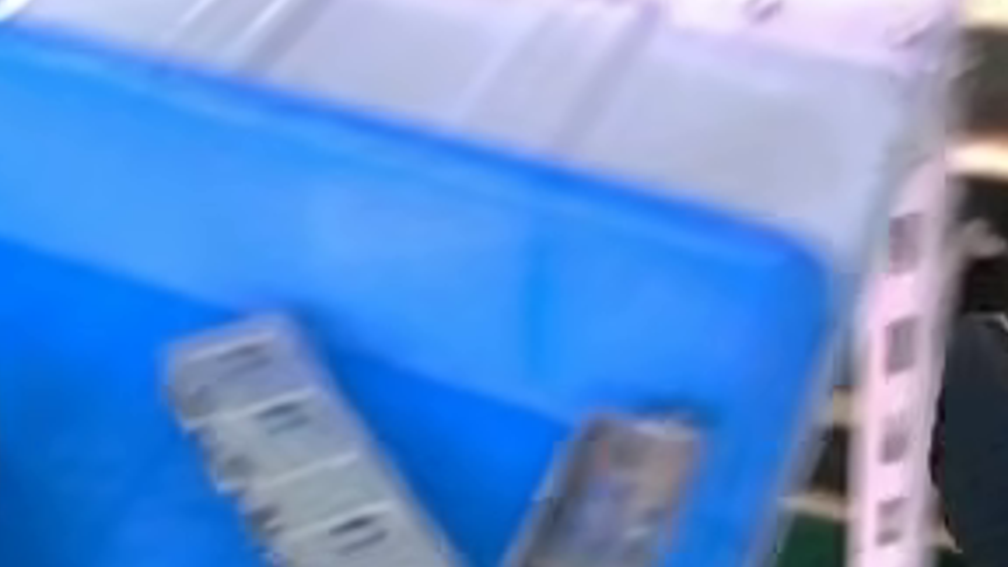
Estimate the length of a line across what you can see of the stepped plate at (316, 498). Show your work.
Physical size ~ 3.8 cm
Edge pixels: (257, 544), (383, 456)
Apparent size = sqrt((383 - 257)**2 + (544 - 456)**2) = 154 px
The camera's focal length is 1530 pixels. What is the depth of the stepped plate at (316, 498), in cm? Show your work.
Depth = focal length * physical size / apparent size = 1530 * 3.8 / 154 = 37.8 cm
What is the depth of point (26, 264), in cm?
45.5
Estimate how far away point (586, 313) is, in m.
0.379
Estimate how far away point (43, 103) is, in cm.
42.7
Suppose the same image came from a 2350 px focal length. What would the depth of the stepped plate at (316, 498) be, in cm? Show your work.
Depth = focal length * physical size / apparent size = 2350 * 3.8 / 154 = 58.0 cm
